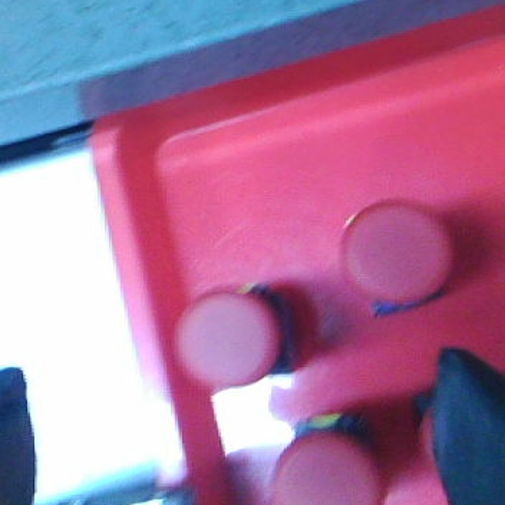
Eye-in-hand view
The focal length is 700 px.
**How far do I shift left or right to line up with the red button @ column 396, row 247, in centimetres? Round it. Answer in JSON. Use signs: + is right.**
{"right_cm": 6}

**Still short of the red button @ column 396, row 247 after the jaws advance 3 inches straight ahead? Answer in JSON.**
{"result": true}

